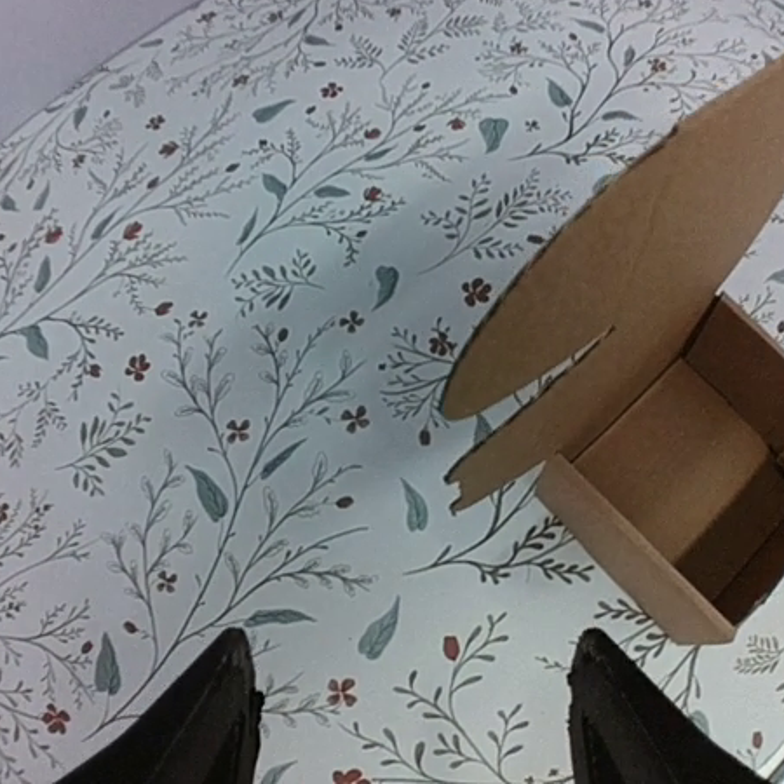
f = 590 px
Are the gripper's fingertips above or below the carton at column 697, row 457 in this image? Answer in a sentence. The gripper's fingertips appear below the carton at column 697, row 457 in the image.
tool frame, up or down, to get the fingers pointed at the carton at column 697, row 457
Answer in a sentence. For pointing at the carton at column 697, row 457, the required vertical shift in the end effector's frame is down.
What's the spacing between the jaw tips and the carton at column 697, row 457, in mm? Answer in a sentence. Right now, the carton at column 697, row 457 is 221mm from the gripper tips.
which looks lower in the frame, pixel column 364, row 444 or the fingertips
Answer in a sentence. In the frame, the fingertips appear lower than pixel column 364, row 444.
